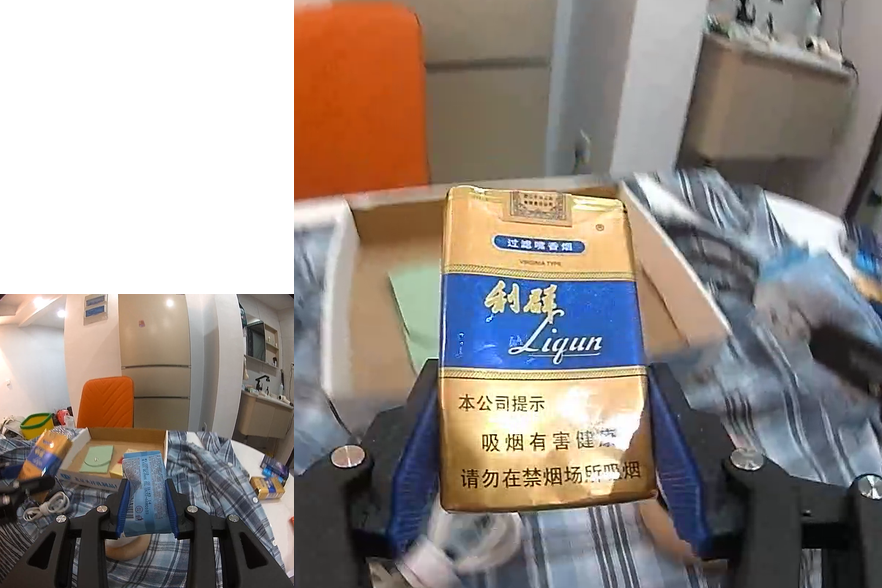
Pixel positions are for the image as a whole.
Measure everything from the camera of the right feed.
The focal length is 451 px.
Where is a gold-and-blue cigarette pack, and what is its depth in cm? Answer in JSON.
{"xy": [543, 345], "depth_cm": 10.5}
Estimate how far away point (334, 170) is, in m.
0.582
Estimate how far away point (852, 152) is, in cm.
161.7
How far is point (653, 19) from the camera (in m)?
1.087
